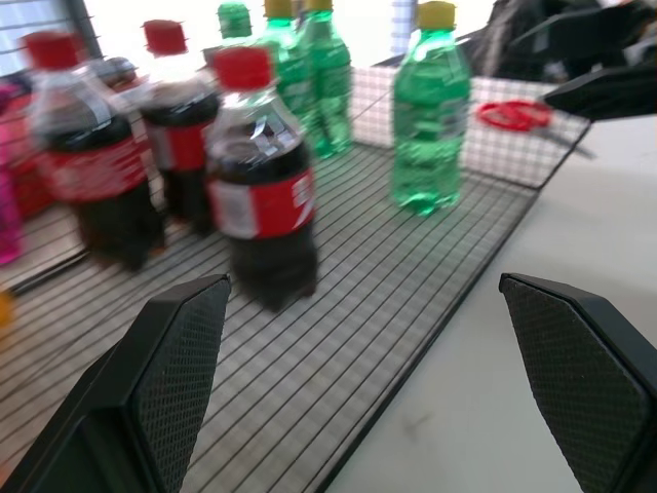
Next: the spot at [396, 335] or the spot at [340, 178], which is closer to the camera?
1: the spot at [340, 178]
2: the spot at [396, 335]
2: the spot at [396, 335]
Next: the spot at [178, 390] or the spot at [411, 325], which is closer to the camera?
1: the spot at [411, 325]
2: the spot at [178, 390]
2: the spot at [178, 390]
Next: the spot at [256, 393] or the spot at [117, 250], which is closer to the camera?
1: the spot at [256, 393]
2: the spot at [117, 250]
1: the spot at [256, 393]
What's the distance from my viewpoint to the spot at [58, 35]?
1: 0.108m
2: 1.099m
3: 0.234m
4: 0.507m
3: 0.234m
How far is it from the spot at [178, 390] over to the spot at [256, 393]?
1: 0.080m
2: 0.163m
2: 0.163m
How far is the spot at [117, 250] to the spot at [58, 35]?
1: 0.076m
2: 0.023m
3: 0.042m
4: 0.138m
4: 0.138m
